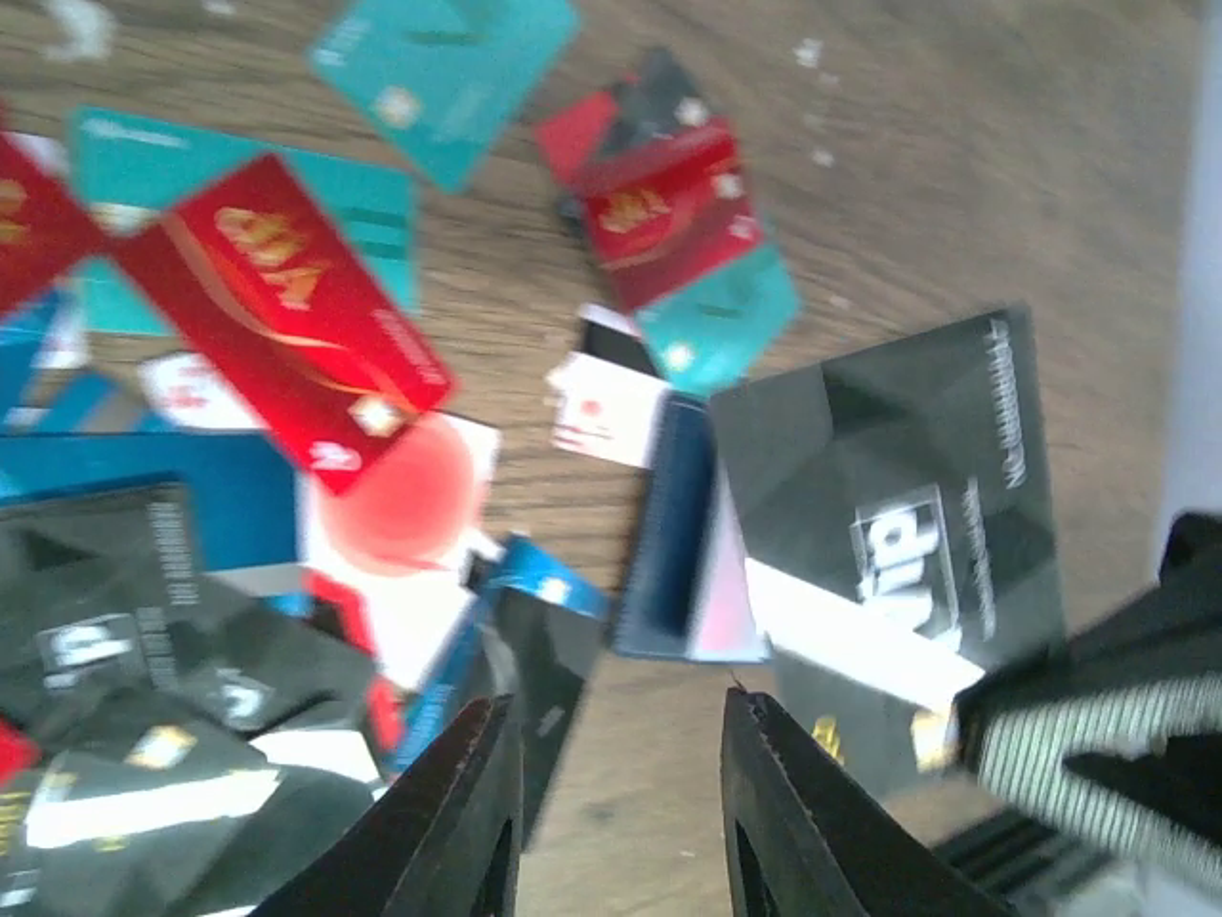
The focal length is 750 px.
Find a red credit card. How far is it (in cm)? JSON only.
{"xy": [243, 266], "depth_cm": 20.1}
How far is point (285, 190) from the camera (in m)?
0.21
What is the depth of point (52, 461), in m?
0.18
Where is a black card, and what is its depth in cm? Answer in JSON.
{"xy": [888, 467], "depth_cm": 12.4}
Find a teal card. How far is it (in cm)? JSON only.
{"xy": [138, 167], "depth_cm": 18.6}
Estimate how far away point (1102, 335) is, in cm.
54.9
